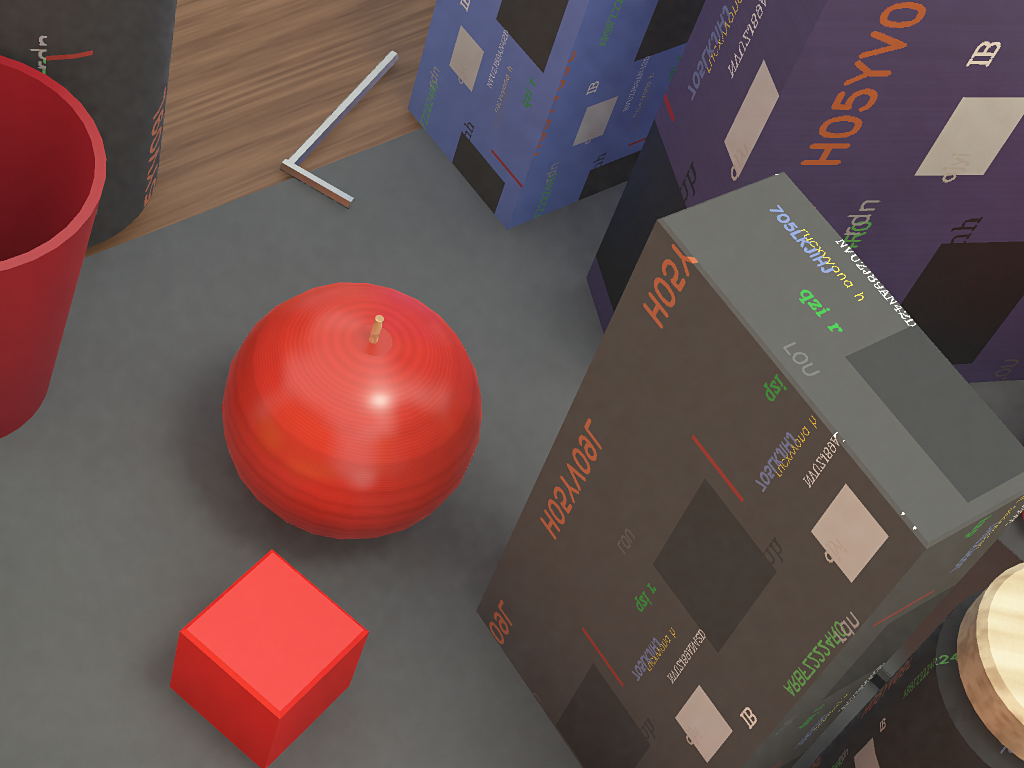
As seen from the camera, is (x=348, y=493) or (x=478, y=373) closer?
(x=348, y=493)

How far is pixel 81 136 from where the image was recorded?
1.583 feet

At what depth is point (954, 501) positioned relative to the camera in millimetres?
358

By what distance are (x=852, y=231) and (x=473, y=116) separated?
0.497ft

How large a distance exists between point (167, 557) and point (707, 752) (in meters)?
0.17

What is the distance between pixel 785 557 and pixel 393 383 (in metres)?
0.14

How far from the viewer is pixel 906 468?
0.36 metres

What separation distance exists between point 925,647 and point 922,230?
0.509 ft

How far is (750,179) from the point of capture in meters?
0.51

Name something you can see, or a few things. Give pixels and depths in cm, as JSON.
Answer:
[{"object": "hex key", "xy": [327, 128], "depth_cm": 63.2}]

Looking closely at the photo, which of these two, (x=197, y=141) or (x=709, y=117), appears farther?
(x=197, y=141)

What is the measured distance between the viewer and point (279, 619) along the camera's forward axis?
1.555 feet

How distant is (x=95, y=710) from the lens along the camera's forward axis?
1.592 feet

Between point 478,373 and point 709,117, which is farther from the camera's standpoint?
point 478,373

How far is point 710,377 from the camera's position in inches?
15.38

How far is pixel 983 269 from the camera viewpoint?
22.66 inches

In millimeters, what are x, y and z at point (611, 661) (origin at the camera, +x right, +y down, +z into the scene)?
(27, 76, 473)

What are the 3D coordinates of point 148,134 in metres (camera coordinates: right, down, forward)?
(-0.117, -0.080, 0.555)
